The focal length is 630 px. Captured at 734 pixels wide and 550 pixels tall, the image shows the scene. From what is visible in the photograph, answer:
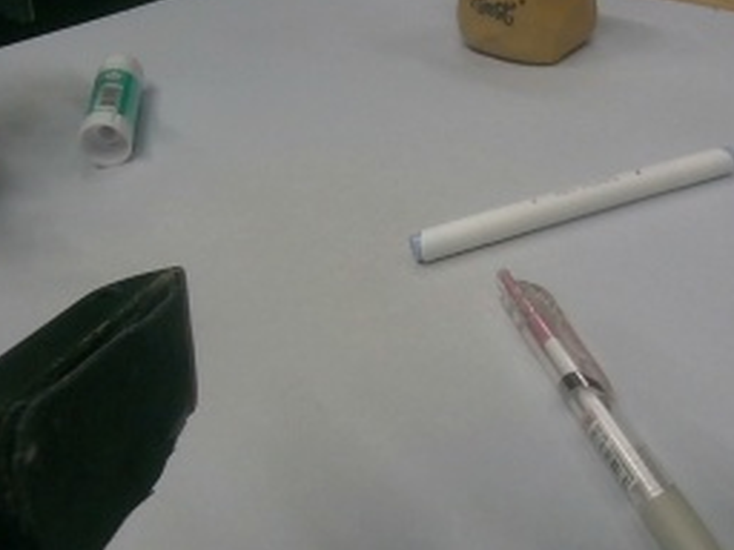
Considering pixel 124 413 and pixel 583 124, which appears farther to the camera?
pixel 583 124

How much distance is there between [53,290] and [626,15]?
378 millimetres

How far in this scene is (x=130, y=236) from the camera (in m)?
0.288

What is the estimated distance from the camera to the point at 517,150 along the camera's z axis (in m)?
0.294

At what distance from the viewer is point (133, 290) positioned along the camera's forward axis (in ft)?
0.265

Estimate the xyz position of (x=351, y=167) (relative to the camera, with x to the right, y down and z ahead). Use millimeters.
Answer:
(-7, -52, 304)

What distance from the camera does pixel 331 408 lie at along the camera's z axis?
199 millimetres

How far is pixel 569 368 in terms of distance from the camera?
0.187 m

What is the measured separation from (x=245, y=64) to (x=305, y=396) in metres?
0.288

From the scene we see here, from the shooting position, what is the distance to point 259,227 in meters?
0.278

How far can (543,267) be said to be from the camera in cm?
23.1

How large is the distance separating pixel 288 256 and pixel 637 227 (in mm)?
142

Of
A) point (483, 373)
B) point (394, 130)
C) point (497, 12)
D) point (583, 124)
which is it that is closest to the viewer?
point (483, 373)

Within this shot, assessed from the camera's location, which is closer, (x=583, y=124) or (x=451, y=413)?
(x=451, y=413)

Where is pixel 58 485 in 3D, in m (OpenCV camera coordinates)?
(-0.030, 0.020, 0.064)

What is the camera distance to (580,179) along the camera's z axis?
0.883ft

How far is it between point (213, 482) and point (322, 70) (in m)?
0.284

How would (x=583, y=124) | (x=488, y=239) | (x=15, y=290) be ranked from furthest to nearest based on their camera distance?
(x=583, y=124) > (x=15, y=290) > (x=488, y=239)

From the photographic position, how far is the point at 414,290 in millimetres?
233

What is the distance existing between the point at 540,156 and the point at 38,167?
0.864 ft

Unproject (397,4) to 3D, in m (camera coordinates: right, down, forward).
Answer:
(0.024, -0.210, 0.476)

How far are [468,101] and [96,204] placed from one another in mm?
198

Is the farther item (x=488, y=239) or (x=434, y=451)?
(x=488, y=239)
